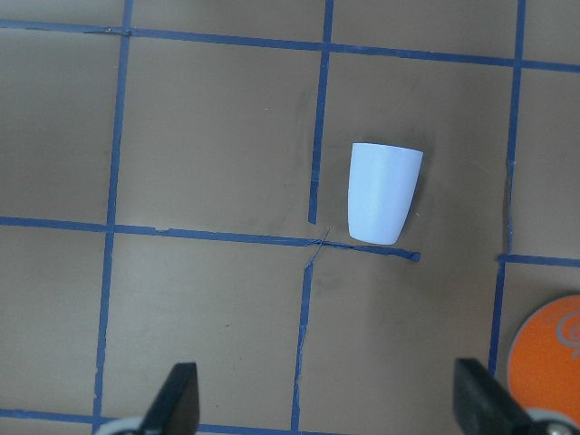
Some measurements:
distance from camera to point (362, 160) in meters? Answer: 0.456 m
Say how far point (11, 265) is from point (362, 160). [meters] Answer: 0.439 m
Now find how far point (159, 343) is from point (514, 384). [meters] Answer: 0.428 m
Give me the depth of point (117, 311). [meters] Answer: 0.514 m
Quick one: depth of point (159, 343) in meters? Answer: 0.515 m
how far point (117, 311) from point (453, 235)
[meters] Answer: 0.422 m
